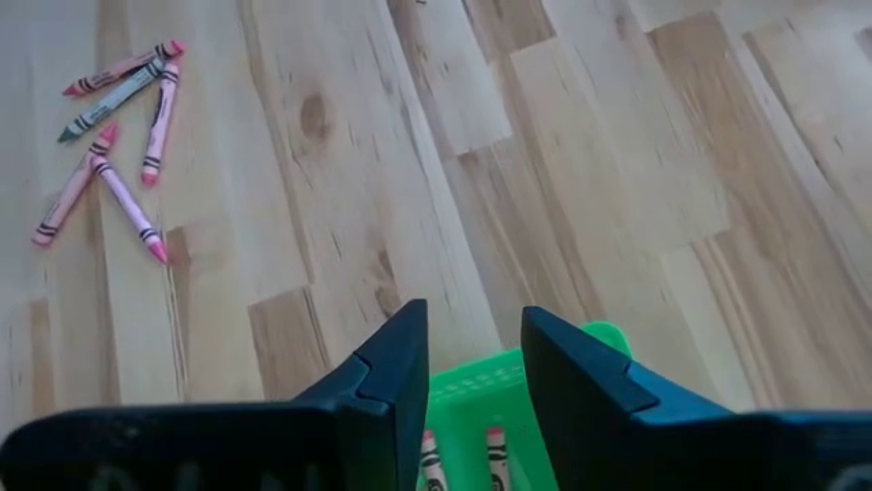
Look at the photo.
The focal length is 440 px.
Query: Along the approach vector, what's the offset from the TCP to the pink crayon seen at column 59, row 210, in meters?
Result: 0.180 metres
Query: can u tell if the pink crayon seen at column 59, row 210 is left or right of gripper
Result: Left
